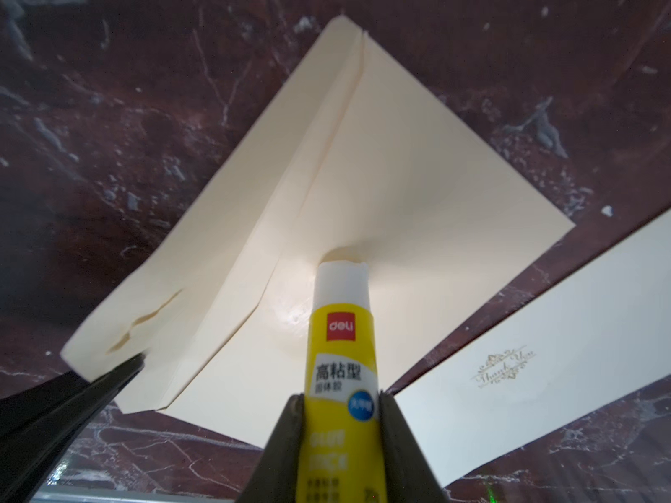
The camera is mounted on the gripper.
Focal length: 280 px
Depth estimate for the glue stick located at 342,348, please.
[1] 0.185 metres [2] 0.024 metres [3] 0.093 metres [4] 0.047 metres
3
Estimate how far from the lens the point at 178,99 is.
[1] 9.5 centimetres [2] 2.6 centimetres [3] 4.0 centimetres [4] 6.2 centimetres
1
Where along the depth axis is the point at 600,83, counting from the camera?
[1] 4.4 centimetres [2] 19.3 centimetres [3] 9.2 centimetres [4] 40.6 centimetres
3
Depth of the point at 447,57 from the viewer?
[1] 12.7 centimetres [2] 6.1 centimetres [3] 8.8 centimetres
3
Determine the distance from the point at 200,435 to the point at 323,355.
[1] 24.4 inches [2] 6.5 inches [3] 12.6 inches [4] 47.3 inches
2
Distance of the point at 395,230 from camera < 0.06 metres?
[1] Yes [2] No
2
